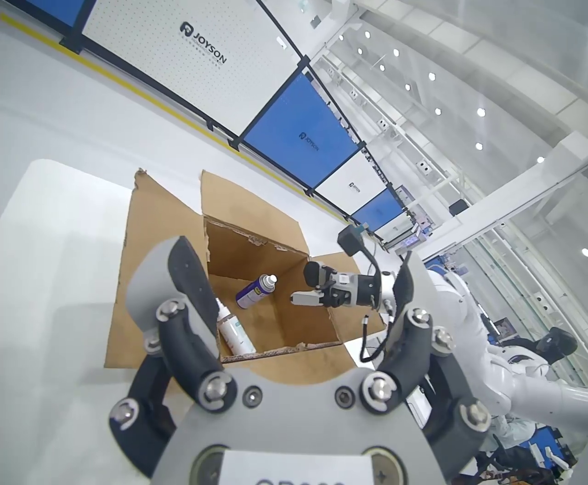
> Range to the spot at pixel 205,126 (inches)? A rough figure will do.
88 inches.
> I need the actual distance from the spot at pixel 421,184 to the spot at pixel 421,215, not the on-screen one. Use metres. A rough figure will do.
0.83 metres.
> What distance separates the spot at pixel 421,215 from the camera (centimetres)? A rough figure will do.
591 centimetres.
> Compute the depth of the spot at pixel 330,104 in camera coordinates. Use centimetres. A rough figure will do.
246 centimetres.
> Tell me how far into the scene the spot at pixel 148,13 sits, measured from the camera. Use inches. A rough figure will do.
55 inches.
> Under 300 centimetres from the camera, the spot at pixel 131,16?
Yes.
